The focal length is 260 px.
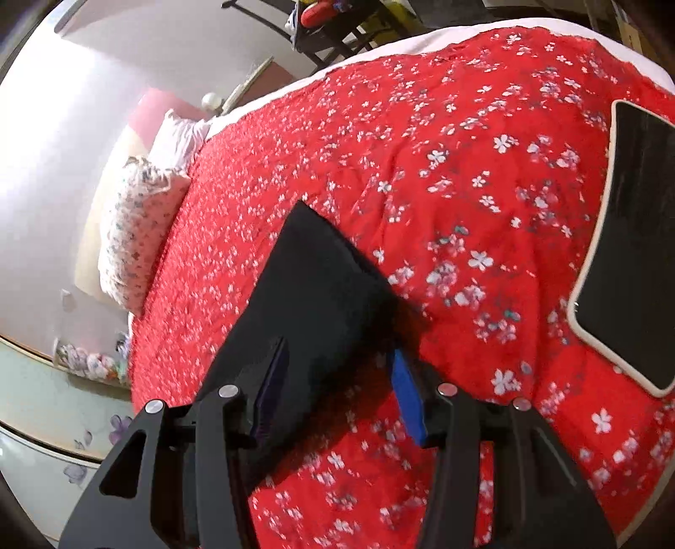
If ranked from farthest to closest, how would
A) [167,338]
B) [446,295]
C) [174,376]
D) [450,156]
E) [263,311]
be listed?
[167,338] → [174,376] → [263,311] → [450,156] → [446,295]

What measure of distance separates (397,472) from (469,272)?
111mm

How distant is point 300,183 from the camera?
0.911 ft

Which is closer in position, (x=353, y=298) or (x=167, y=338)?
(x=353, y=298)

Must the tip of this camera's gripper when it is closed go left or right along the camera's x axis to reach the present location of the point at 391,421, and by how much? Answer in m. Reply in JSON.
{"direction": "right", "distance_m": 0.028}

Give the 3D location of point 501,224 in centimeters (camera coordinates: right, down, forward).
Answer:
(7.9, -2.4, 10.6)

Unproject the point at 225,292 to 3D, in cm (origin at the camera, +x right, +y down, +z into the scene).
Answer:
(-15.7, 2.5, 34.3)

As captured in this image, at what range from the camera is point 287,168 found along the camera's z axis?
0.316m

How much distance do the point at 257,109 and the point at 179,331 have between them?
1.929 feet

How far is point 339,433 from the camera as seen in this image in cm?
13.9

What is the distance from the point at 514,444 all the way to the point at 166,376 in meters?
0.682

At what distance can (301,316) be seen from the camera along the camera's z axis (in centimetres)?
18.9

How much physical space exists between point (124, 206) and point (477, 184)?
120.4 centimetres

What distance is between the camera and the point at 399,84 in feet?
0.685

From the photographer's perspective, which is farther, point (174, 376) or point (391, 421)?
point (174, 376)

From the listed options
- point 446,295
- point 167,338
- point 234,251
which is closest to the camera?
point 446,295

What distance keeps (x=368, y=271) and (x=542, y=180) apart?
0.112m

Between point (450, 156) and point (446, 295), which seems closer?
point (446, 295)

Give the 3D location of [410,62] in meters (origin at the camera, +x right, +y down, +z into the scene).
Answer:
(0.082, -0.239, 0.210)

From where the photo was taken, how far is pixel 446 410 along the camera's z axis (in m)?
0.068

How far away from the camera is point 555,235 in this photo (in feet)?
0.280

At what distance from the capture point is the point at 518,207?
3.98 inches

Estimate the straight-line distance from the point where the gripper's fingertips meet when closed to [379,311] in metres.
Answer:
0.028

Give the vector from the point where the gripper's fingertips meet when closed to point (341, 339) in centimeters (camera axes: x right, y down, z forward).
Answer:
(0.1, 0.2, 2.3)

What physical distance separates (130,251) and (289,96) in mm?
942

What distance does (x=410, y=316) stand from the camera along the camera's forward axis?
127mm

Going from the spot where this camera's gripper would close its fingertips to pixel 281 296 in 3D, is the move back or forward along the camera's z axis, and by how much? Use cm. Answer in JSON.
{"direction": "forward", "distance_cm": 8.8}
